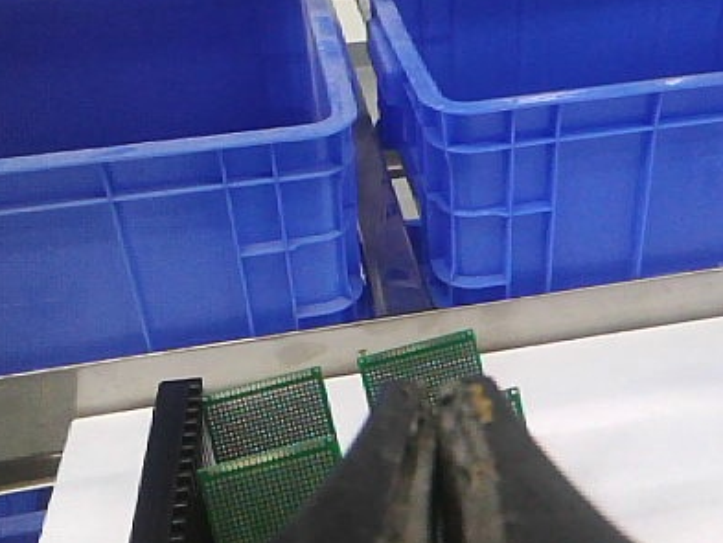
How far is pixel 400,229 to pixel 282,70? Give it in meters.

About 0.219 m, straight-line.

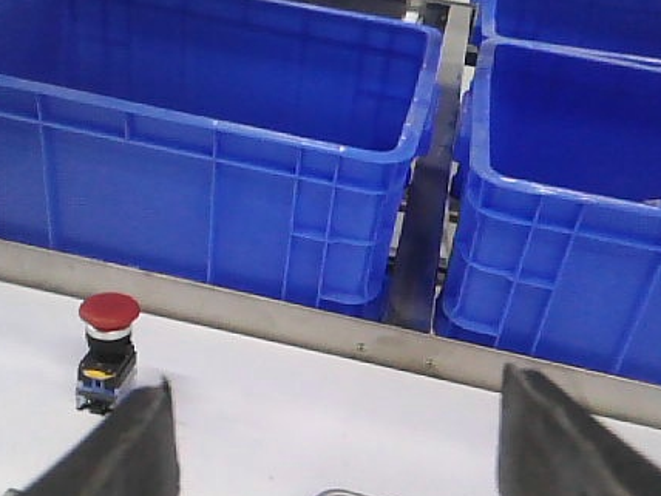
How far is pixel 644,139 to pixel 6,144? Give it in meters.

About 0.608 m, straight-line.

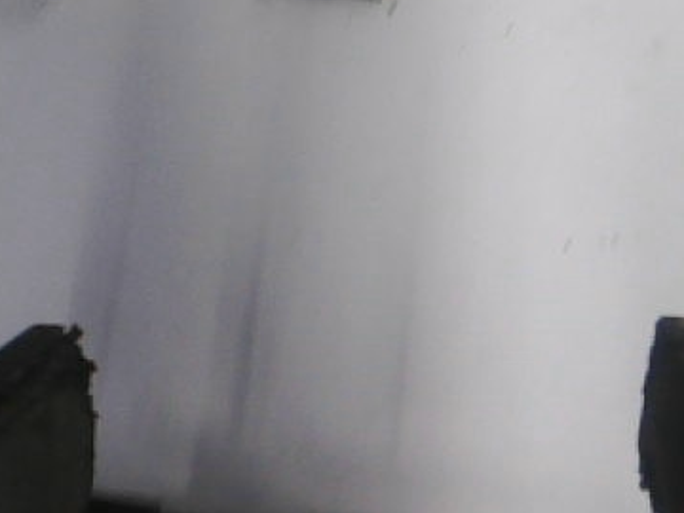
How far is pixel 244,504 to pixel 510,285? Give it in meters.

About 0.125 m, straight-line.

